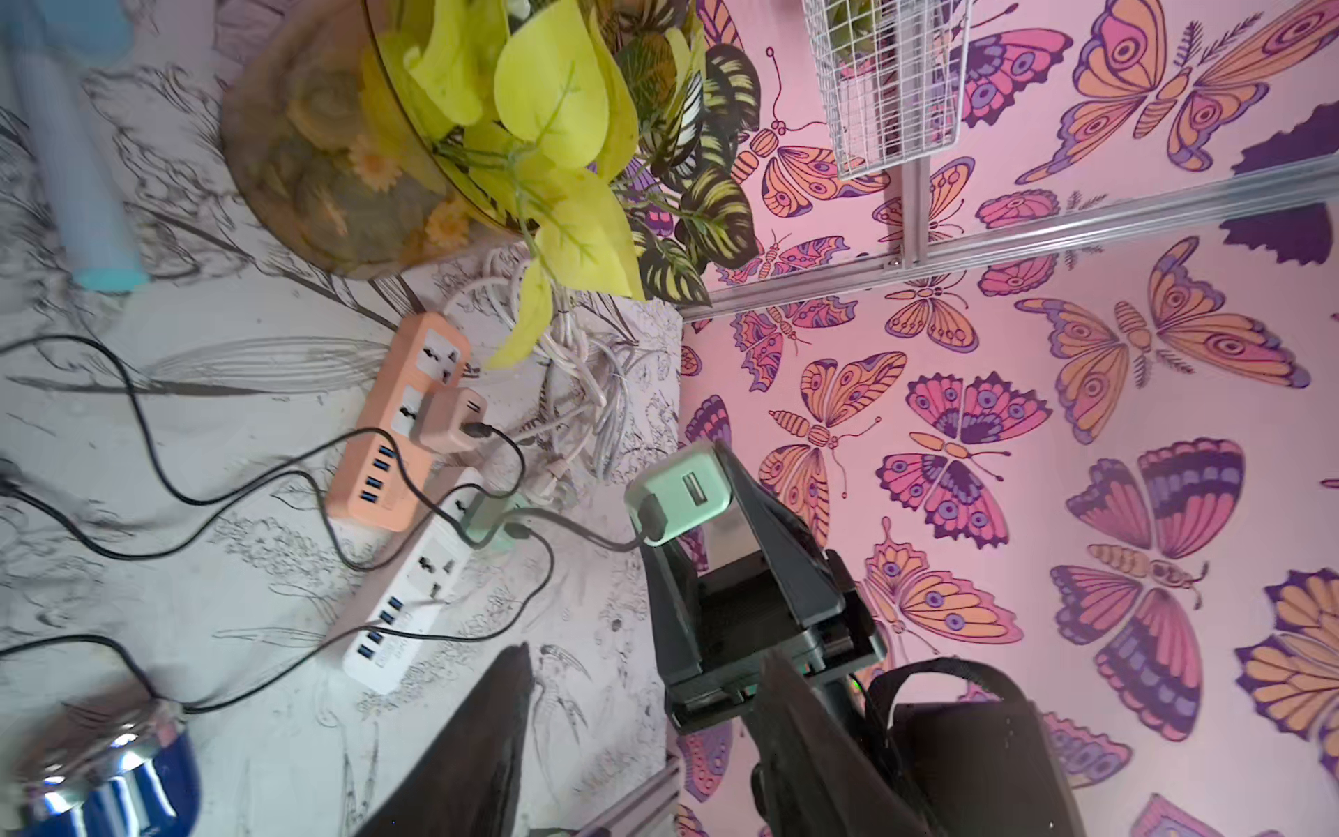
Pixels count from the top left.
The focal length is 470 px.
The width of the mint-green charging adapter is 1 inch.
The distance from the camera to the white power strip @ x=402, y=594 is 13 inches.
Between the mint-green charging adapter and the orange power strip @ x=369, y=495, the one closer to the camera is the mint-green charging adapter.
